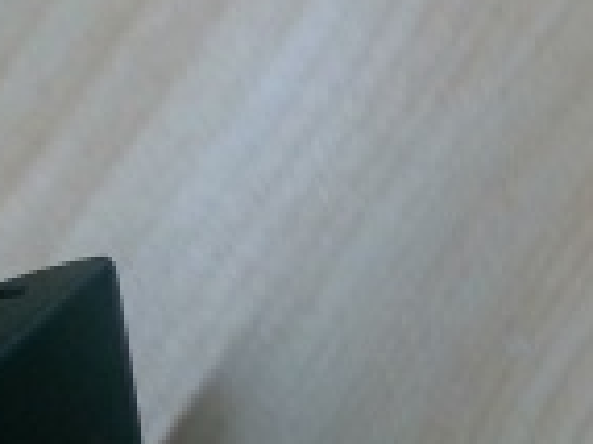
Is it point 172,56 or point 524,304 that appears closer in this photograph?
point 524,304

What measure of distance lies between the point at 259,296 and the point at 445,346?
2.4 centimetres

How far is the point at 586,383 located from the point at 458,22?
54 millimetres

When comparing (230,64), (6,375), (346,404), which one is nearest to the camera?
(6,375)

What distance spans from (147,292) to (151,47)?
3.6 cm

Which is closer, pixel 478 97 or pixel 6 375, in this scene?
pixel 6 375

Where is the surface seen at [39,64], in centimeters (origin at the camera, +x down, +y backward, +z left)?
(-2.1, -13.3, 3.3)

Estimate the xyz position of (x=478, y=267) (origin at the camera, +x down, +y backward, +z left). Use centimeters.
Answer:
(0.6, -10.9, -2.3)

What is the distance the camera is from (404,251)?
0.11 m

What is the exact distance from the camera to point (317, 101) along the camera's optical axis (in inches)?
4.87

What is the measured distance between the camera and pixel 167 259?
117 millimetres

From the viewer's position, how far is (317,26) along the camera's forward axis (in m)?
0.13

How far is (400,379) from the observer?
0.10 meters

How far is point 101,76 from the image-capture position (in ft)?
0.43

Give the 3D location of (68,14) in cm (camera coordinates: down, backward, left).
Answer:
(-2.8, -13.6, 3.0)

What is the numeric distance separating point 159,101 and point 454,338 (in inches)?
2.01

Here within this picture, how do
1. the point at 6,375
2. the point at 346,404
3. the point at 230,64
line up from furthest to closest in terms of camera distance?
the point at 230,64 > the point at 346,404 > the point at 6,375

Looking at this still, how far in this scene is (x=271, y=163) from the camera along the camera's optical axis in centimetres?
12.0

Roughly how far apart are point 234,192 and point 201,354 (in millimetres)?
22

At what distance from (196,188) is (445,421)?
0.04m

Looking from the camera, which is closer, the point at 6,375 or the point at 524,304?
the point at 6,375

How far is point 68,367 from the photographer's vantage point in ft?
0.27

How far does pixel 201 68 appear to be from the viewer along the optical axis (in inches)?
5.07
